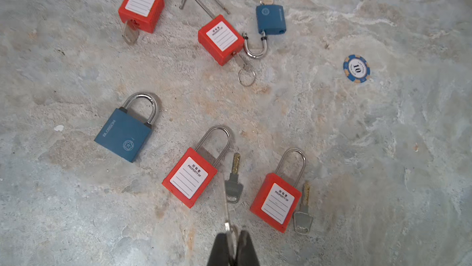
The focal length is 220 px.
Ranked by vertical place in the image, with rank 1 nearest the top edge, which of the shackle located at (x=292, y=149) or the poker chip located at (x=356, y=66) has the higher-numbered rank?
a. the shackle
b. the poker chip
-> a
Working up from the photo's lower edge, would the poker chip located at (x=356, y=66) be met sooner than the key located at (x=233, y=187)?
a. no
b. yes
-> a
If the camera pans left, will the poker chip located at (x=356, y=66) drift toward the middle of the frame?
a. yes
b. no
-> b
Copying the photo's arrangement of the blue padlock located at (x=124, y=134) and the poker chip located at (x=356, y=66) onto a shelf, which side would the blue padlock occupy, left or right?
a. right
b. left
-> b
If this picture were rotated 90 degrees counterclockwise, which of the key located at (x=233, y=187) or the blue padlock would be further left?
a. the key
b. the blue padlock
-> b
